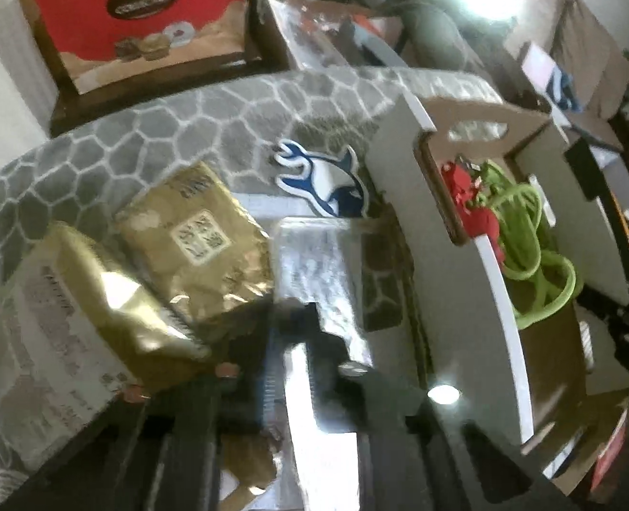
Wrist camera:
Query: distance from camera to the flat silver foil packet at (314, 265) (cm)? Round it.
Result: 15
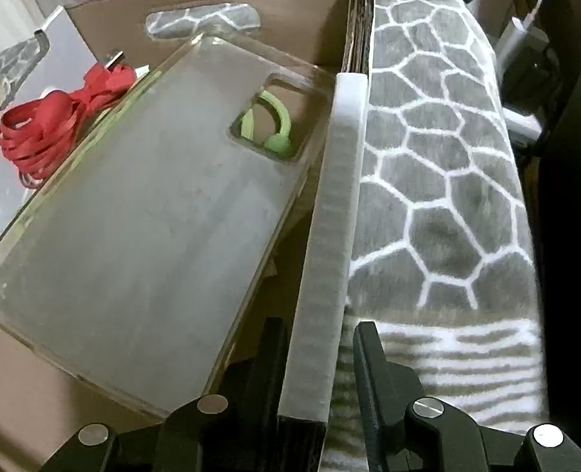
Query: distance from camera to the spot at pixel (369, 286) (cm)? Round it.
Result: 14
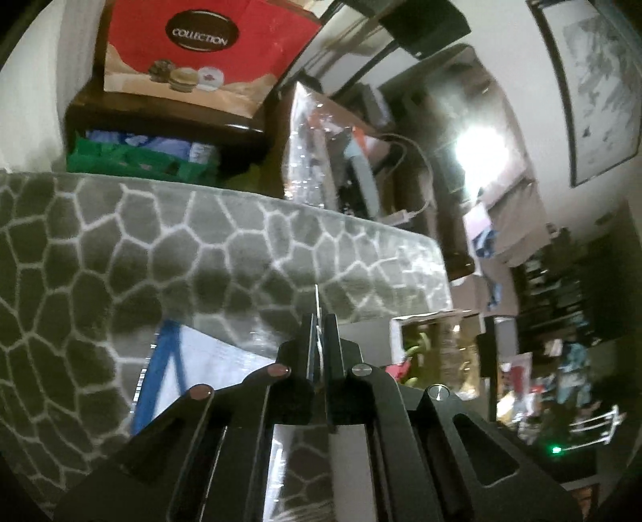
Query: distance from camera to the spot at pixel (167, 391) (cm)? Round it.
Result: 10
